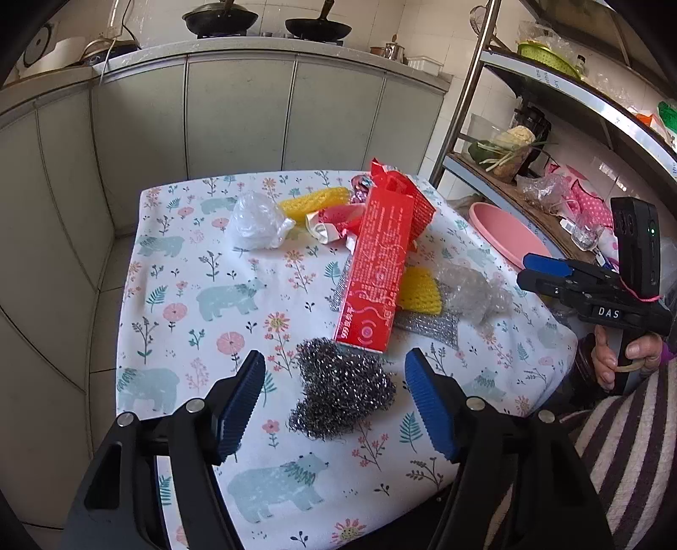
distance from the silver scouring cloth at pixel column 427, row 325 to the grey steel-wool scouring ball at pixel column 342, row 389:
12.4cm
camera depth of the silver scouring cloth at pixel column 427, row 325:
23.1cm
true distance the small table at pixel column 203, row 270 to point column 147, row 347:
9.6cm
shallower of the long red cardboard box at pixel column 376, row 270 and the small table at pixel column 203, row 270:
the long red cardboard box
